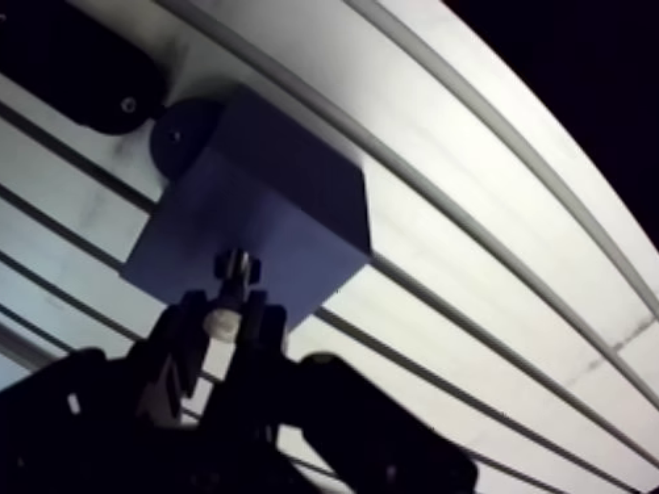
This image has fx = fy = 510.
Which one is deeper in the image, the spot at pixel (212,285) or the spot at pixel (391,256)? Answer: The spot at pixel (391,256)
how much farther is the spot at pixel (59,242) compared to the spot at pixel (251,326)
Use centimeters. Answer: 12.5 cm
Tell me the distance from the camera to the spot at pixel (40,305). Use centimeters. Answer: 30.2 cm
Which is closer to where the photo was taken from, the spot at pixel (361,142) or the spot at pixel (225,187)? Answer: The spot at pixel (225,187)
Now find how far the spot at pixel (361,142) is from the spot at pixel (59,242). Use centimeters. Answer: 18.6 cm
